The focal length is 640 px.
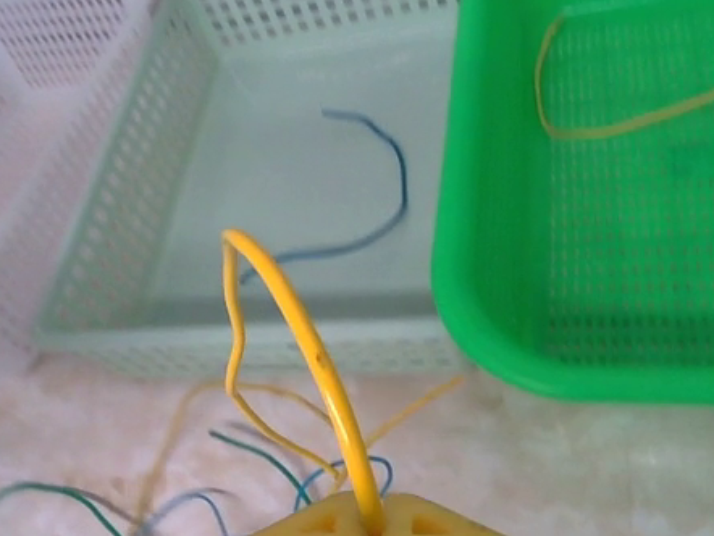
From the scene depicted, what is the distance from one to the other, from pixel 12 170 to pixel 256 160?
25.1cm

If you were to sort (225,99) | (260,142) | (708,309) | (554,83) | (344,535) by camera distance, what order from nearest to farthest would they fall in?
1. (344,535)
2. (708,309)
3. (554,83)
4. (260,142)
5. (225,99)

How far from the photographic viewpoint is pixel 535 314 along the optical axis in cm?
36.1

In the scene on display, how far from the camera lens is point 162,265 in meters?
0.471

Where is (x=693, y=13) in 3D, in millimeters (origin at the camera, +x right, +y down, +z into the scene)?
(238, -179, 443)

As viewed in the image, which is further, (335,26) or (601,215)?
(335,26)

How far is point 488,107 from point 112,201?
0.835 feet

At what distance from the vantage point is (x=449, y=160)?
0.317 m

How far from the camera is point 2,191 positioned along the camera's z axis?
1.887ft

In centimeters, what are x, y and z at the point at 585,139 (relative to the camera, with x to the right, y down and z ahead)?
(15.1, -8.4, 41.6)

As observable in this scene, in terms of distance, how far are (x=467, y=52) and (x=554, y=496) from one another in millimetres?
241

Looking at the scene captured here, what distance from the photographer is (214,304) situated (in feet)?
1.440

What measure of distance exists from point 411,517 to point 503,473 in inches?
10.40

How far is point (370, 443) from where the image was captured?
35.5 cm

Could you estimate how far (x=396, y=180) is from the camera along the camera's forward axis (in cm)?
44.8

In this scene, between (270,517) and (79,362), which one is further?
(79,362)

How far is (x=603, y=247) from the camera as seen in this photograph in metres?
0.372

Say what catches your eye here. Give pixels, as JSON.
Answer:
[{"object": "yellow cable", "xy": [315, 362]}]
